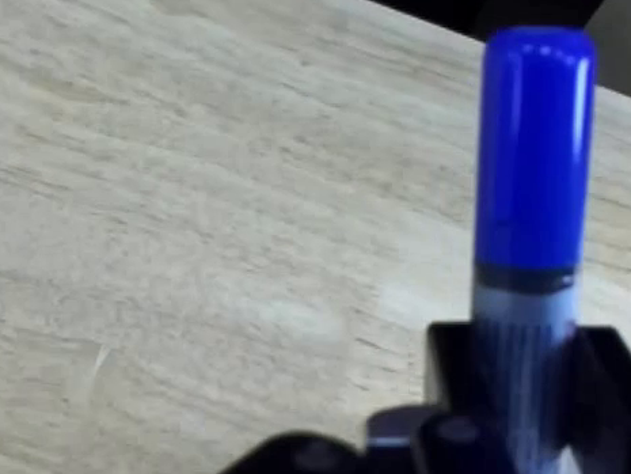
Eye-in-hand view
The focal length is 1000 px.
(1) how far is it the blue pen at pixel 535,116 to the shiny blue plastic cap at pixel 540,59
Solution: 0.3 inches
